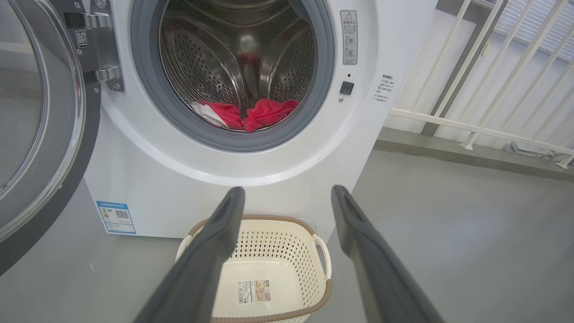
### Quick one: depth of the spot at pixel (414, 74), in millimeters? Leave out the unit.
1240

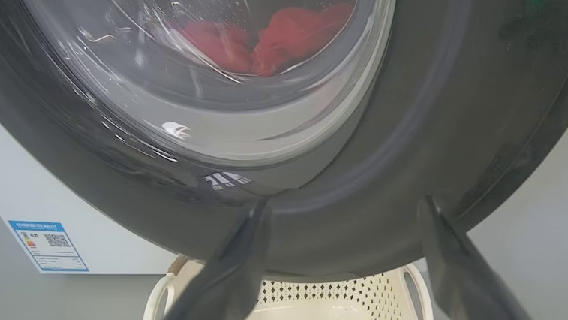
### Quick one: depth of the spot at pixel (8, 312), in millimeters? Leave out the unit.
552

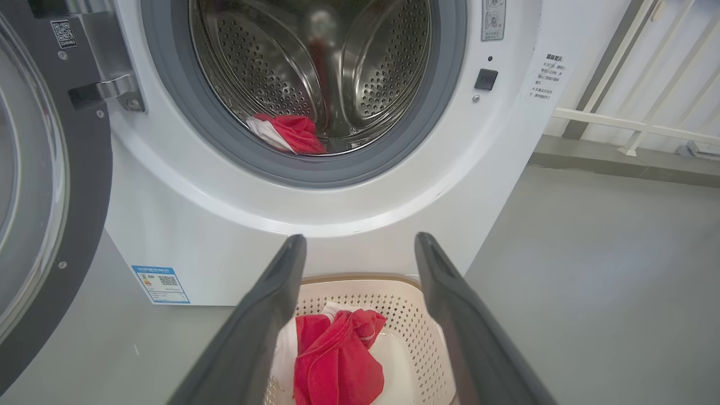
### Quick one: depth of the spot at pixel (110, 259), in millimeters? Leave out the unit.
571

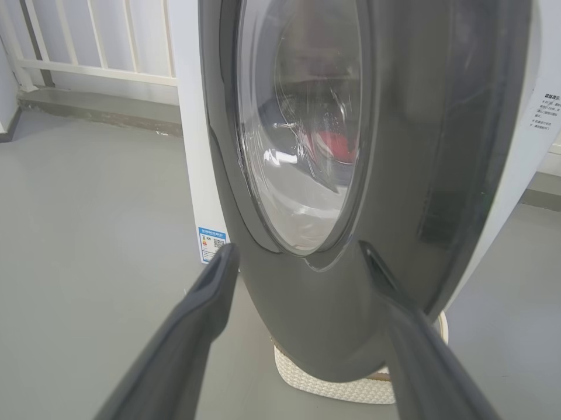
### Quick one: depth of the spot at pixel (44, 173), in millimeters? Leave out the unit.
1001

